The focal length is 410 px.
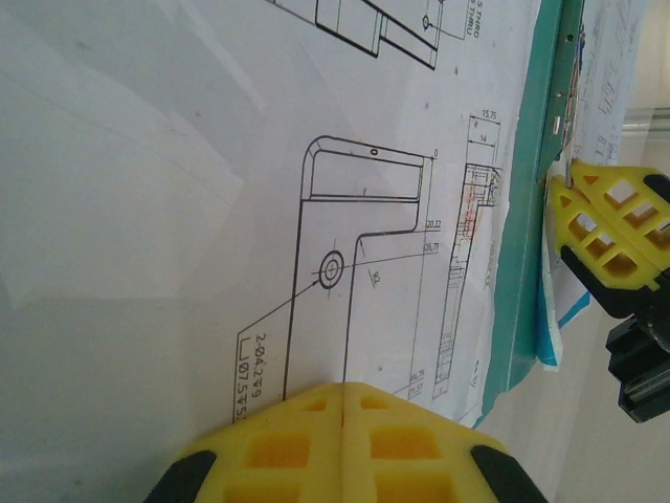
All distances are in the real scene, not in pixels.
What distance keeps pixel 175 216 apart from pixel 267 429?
4.0 centimetres

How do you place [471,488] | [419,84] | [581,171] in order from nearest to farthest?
[471,488]
[419,84]
[581,171]

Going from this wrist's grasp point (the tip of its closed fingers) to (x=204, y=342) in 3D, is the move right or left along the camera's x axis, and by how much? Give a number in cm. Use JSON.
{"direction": "left", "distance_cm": 2.6}

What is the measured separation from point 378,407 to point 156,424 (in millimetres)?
41

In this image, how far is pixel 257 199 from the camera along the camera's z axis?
0.080 metres

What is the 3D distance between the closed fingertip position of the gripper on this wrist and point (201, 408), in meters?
0.031

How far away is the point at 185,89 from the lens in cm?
6.7

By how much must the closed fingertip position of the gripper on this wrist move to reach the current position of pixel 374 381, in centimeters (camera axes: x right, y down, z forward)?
(1.0, 0.3, 2.6)

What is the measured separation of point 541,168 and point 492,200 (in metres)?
0.054

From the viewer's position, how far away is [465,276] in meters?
0.156

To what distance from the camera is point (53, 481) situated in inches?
2.39

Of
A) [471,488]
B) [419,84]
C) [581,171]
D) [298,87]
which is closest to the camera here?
[471,488]

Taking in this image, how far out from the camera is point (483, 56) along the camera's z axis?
0.454 ft

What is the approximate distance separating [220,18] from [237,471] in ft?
0.231

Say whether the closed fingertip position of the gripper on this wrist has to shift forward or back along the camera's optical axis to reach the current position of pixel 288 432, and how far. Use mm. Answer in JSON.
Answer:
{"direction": "back", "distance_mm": 21}

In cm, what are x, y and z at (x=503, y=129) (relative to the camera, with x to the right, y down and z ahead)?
(6.6, -4.8, 16.2)

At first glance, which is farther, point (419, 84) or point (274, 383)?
point (419, 84)

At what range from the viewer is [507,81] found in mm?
158

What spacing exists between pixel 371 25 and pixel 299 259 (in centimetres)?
5.7

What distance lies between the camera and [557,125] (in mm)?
197

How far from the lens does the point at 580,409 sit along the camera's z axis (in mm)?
554

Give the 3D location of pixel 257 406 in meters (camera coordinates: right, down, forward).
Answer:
(-0.017, 0.033, 0.088)

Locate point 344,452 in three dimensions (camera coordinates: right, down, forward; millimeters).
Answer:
(1, 31, 63)

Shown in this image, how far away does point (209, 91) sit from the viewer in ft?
0.229

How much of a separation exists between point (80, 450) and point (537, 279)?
22.0cm

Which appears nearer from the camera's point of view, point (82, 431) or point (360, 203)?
point (82, 431)

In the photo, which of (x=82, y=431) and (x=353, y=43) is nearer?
(x=82, y=431)
